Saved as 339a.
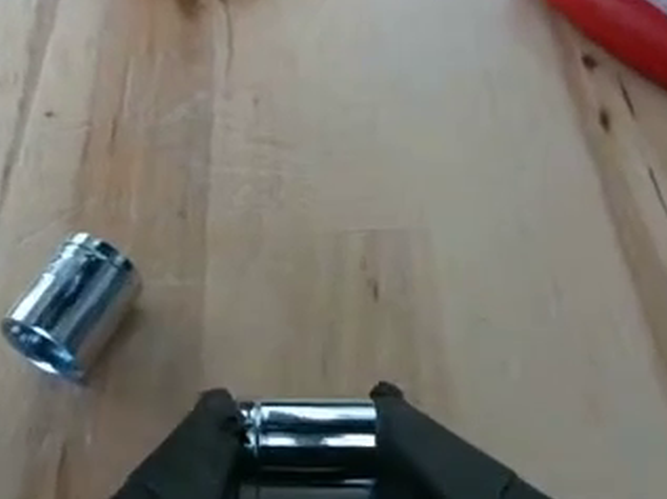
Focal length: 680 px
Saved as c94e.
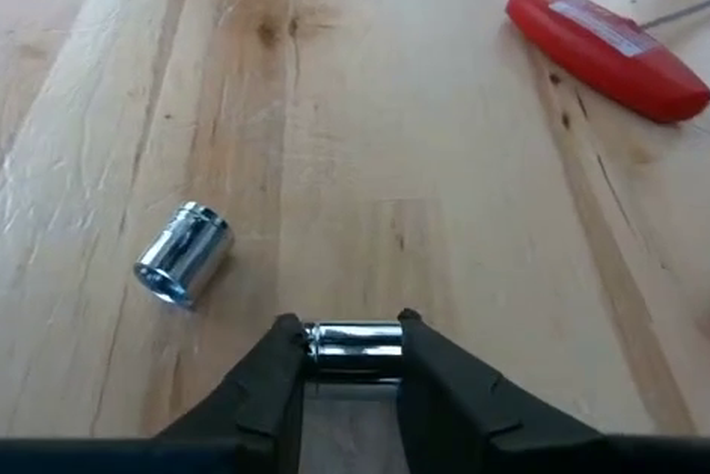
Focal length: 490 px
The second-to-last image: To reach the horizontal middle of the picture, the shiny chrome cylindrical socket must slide right.
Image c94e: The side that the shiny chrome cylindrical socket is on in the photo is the left.
